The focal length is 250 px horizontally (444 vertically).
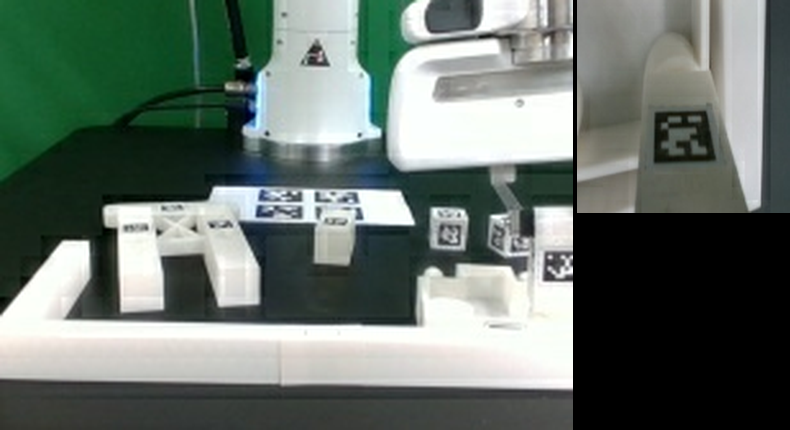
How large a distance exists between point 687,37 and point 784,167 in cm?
9.2

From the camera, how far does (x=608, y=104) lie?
154mm

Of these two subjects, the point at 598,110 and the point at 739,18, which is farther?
the point at 598,110

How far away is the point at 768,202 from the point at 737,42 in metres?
0.094

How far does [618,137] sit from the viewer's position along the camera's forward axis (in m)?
0.153

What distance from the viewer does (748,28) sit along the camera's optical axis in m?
0.128

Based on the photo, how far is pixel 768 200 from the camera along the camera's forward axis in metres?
0.193

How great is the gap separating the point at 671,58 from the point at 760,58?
4.5 centimetres

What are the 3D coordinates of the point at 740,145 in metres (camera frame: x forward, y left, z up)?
(0.144, -0.032, -0.012)

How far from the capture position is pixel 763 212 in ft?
0.639

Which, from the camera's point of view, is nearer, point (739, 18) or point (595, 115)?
point (739, 18)

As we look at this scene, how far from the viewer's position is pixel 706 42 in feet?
0.472

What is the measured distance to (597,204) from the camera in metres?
0.141

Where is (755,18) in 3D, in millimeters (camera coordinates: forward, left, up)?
(127, -35, 24)

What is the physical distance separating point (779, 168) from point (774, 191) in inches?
0.43

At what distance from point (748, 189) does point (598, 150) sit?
0.294 feet

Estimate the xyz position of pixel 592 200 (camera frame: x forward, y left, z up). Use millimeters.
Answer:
(142, 52, -30)

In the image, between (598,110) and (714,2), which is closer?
(714,2)

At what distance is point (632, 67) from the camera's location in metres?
0.151

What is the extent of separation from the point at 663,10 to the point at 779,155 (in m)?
0.102

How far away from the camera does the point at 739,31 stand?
0.417ft
